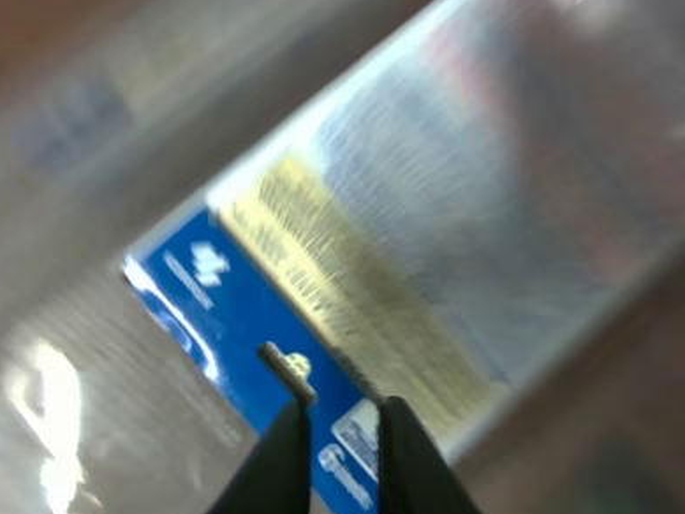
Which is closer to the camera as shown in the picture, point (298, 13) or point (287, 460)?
point (287, 460)

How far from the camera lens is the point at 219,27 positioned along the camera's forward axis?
7.08 inches

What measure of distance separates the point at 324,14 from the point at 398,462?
0.505 feet

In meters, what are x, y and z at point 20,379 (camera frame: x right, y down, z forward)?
(-0.100, 0.038, 0.178)

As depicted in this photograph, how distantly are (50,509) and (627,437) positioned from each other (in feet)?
0.643

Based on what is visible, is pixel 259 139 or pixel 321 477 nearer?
pixel 321 477

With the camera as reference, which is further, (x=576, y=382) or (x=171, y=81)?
(x=576, y=382)

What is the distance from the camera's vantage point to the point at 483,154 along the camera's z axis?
189 mm

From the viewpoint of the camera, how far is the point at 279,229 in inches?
6.00

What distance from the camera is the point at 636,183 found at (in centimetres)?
20.0

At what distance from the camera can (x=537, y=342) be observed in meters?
0.198

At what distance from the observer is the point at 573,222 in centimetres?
19.7

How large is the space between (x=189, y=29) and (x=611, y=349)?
0.590 ft

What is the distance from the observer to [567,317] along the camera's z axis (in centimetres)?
20.0

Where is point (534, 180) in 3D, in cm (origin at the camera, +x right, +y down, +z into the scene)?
(6.6, -2.6, 19.4)

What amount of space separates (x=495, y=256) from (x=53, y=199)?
0.468 feet

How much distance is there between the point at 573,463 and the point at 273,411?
0.117 meters

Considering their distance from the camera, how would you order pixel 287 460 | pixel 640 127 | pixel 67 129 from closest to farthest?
pixel 287 460 → pixel 67 129 → pixel 640 127

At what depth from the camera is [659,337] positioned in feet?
0.670

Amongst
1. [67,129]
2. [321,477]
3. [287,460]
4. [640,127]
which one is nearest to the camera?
[287,460]

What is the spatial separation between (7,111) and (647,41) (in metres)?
0.214

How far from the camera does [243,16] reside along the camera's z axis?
0.181 m

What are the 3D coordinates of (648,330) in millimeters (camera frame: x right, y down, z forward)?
(109, 26, 204)
